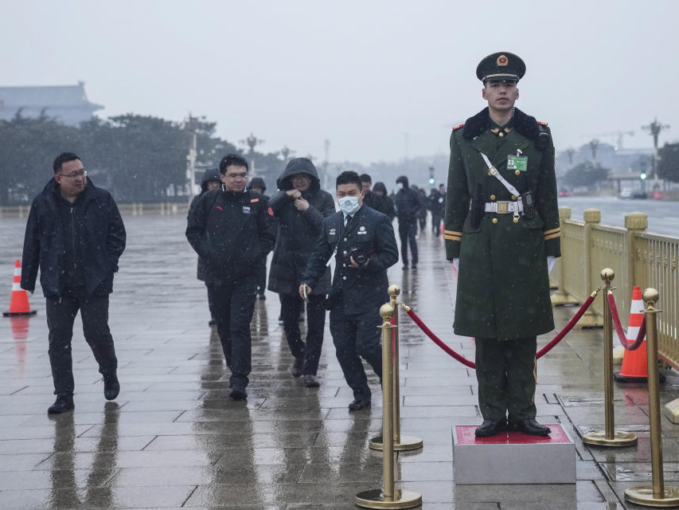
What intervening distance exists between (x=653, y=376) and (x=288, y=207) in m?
4.20

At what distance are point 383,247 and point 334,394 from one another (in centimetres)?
134

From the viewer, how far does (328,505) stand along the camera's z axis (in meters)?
4.82

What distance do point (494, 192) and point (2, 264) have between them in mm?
20714

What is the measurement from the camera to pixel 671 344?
7.64 meters

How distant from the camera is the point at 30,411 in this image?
7222 millimetres

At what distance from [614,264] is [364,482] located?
5.47 m

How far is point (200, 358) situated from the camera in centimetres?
957

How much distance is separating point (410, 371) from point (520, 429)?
129 inches

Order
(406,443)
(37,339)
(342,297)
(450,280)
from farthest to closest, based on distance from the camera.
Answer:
(450,280)
(37,339)
(342,297)
(406,443)

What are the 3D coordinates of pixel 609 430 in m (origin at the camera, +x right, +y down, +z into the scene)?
(1.49, 0.97, 5.83)

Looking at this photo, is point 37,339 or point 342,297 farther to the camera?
point 37,339

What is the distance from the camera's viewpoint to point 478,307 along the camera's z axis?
5.29 metres

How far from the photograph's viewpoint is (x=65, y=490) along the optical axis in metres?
5.19

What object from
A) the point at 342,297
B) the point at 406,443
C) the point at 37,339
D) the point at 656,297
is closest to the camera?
the point at 656,297

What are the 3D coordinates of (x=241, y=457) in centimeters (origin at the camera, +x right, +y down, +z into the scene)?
(-54, 111, 578)

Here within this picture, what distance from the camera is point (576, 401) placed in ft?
23.4

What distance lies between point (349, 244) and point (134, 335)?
5.03m

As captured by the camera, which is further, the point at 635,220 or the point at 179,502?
the point at 635,220

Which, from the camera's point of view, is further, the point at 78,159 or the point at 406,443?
the point at 78,159

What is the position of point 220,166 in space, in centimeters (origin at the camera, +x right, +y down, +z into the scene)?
(-91, -67, 800)

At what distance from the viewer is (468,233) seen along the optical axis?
5.31 metres

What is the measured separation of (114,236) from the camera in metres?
7.55
